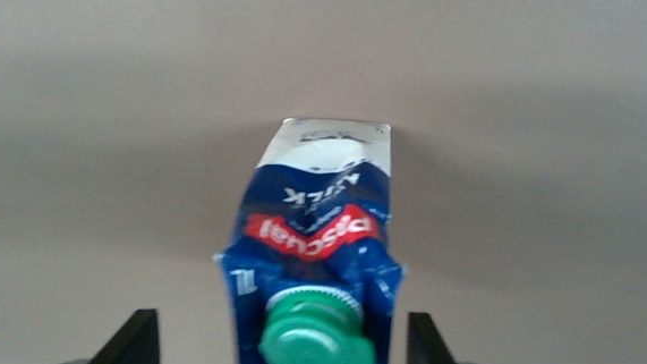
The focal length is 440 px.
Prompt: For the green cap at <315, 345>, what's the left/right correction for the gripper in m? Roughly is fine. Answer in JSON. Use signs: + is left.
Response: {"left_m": -0.01}

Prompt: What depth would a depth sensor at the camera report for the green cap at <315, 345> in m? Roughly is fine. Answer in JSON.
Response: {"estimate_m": 0.13}

